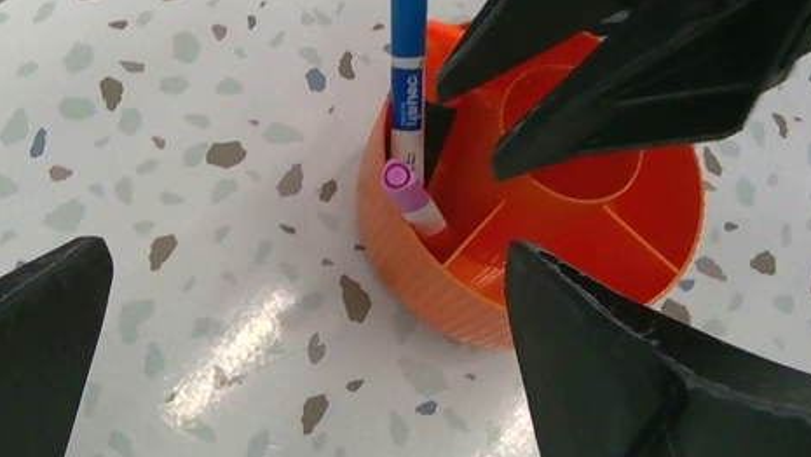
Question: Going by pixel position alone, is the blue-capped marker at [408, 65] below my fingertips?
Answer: no

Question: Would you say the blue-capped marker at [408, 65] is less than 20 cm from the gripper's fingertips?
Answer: yes

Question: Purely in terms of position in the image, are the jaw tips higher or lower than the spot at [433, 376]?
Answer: higher

